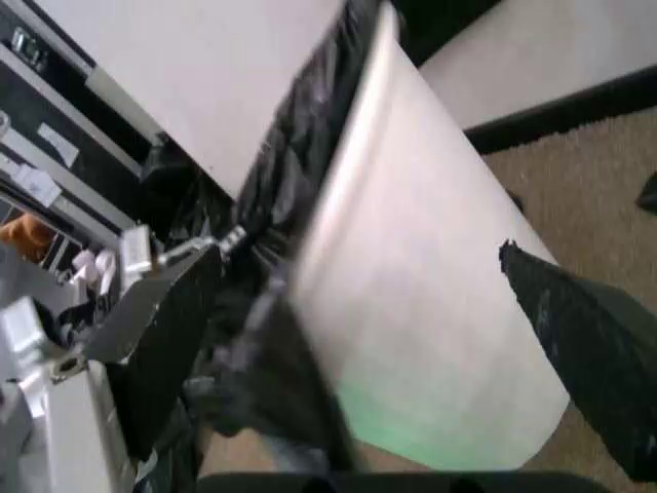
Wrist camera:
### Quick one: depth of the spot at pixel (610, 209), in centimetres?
45.4

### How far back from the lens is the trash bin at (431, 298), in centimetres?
18.5

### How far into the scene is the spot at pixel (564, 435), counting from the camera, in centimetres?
39.2

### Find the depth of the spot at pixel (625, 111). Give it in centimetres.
48.1

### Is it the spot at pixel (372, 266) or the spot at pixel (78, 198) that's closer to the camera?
spot at pixel (372, 266)

